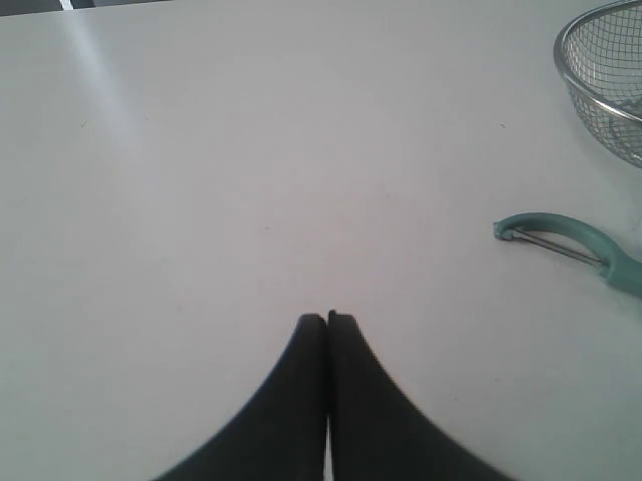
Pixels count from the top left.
What's the length of the vector from pixel column 118, row 374 to pixel column 414, row 385, in millimetres?
154 mm.
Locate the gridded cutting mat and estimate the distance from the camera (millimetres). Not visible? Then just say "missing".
missing
Tell me if pixel column 575, row 266 is nearer to the camera than 500 mm. Yes or no?
Yes.
Is a white tabletop in the frame? Yes or no?
Yes.
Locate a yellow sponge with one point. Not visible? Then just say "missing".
missing
